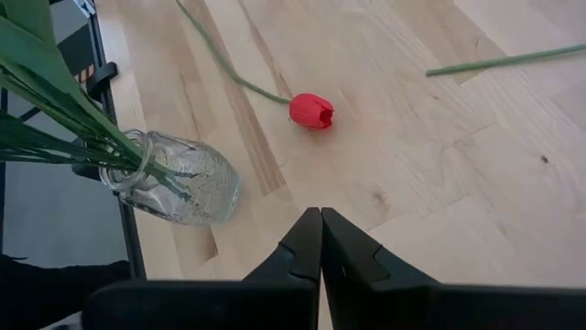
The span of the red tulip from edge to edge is 1.7 in.
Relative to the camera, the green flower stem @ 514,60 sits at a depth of 10.4 in.
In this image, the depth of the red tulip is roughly 11.1 in.
